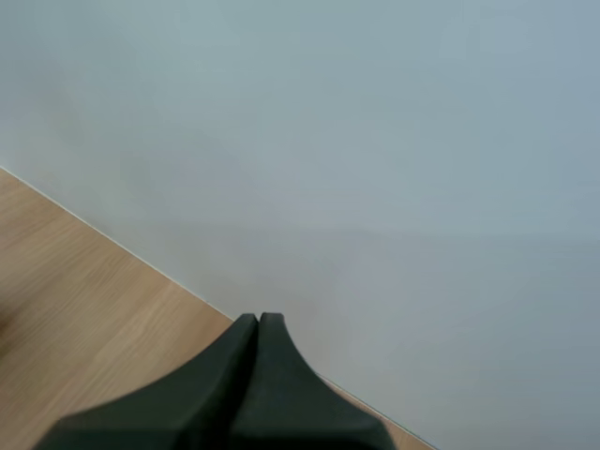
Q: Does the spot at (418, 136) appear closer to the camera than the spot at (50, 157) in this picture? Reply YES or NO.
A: YES.
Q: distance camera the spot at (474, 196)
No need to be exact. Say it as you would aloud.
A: Twenty-five centimetres.
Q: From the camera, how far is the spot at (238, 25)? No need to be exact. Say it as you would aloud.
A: Twenty-four centimetres.
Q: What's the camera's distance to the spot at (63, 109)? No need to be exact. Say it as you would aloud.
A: Thirty-nine centimetres.
